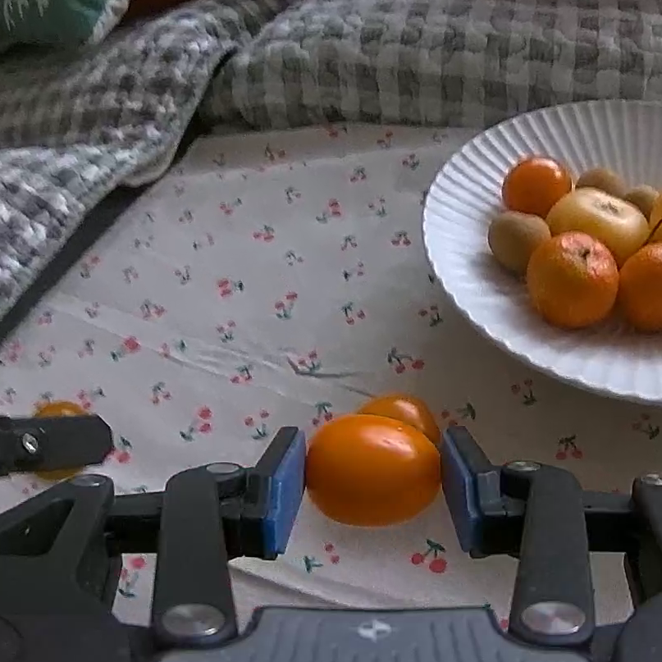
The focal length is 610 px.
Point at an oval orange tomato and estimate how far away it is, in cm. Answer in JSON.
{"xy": [369, 469], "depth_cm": 13.0}
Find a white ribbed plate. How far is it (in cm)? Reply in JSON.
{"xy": [656, 143], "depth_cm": 31.1}
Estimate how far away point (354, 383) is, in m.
0.271
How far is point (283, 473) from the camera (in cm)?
10.8
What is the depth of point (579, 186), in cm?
29.2
